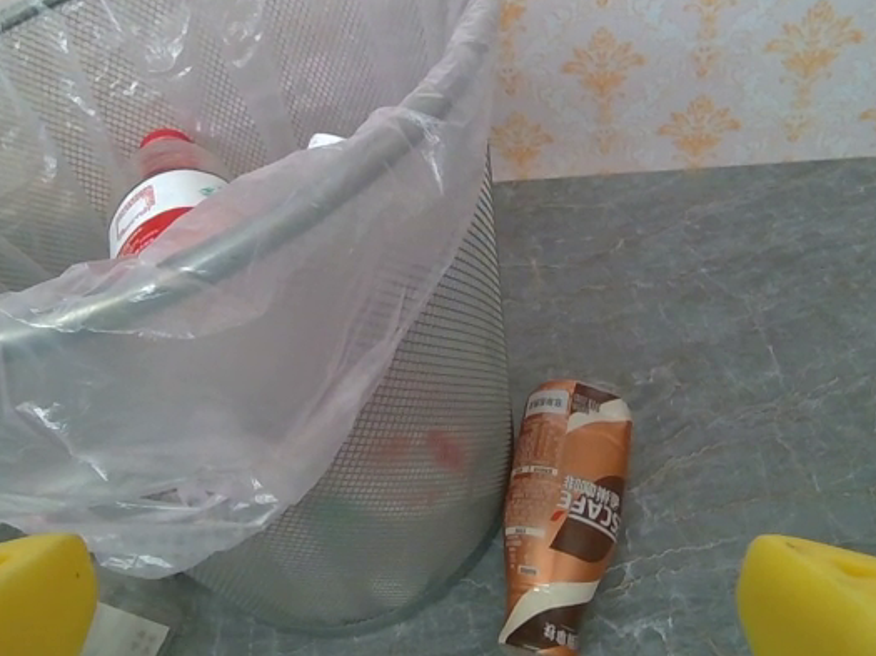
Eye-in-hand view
> After exchanging the two side halves of this picture, would the left half contain the red cap located at <164, 132>?
No
> To centre the red-labelled bottle located at <179, 174> in a zoomed-in view, which direction should the image itself be dragged, left or right?
Right
